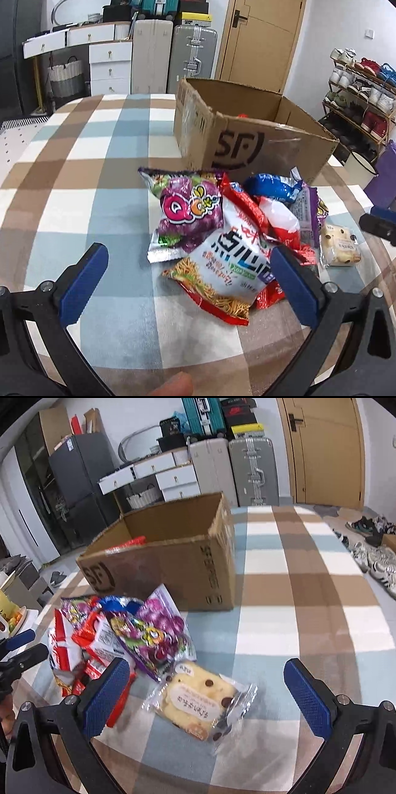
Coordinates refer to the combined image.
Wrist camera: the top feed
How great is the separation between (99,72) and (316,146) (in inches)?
79.04

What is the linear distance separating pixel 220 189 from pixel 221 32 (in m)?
2.488

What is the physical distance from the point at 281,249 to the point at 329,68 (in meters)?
2.686

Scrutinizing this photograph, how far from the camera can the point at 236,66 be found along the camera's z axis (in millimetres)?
2071

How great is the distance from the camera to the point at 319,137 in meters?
0.243

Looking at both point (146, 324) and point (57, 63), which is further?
point (57, 63)

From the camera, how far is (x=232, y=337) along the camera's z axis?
0.530ft

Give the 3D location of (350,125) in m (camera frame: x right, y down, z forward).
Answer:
(1.646, -0.745, 1.490)

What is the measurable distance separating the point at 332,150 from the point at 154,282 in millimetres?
340

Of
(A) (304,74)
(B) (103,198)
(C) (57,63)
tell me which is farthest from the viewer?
(A) (304,74)

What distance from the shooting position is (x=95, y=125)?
39.1 centimetres

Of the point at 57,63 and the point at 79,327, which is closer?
the point at 79,327

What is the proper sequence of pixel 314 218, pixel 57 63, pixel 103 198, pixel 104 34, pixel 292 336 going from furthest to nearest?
pixel 57 63, pixel 104 34, pixel 103 198, pixel 314 218, pixel 292 336

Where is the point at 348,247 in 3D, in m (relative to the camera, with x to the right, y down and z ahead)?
(0.235, 0.081, 0.229)

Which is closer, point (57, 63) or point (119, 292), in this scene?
point (119, 292)

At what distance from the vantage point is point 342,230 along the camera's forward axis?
25.7 cm

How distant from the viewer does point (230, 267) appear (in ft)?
0.505

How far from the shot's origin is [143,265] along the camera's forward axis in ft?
0.666

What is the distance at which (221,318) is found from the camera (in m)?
0.163

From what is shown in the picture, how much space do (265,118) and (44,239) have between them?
1.590ft

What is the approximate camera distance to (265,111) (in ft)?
1.299

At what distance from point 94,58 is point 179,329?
2.096 m

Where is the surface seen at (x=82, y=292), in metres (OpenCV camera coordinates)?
(-0.051, 0.044, 0.069)
